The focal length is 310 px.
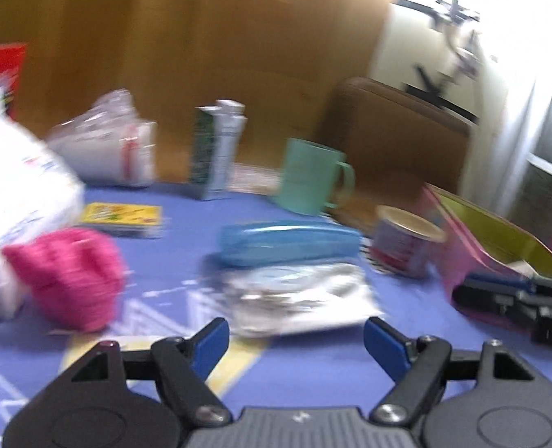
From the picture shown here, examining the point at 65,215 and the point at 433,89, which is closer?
the point at 65,215

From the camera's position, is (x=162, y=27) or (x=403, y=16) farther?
(x=403, y=16)

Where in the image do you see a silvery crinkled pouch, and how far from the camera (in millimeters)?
(297, 294), 212 millimeters

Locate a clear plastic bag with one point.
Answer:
[105, 147]

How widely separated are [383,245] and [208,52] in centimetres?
37.6

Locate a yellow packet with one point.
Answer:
(122,217)

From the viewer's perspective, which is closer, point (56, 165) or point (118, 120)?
point (56, 165)

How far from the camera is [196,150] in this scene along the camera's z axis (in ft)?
1.282

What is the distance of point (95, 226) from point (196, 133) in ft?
0.633

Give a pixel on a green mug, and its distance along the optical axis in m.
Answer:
(314, 179), 0.425 m

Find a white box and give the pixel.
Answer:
(3, 200)

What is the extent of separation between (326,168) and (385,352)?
33.8 cm

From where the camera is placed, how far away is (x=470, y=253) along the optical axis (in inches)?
10.93

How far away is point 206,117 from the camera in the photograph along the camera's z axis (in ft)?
1.212

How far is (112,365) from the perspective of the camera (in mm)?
75

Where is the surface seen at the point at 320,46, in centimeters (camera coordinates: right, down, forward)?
(6.7, -29.6, 44.0)

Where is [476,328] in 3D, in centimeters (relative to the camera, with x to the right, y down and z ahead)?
(20.8, 10.5, 25.3)

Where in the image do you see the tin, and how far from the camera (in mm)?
(493,237), 517 mm

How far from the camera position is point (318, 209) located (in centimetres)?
44.3

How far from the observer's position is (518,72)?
20.70 inches

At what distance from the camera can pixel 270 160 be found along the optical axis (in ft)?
1.688

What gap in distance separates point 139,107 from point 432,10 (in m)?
0.562

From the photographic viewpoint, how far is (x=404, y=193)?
1.863 ft
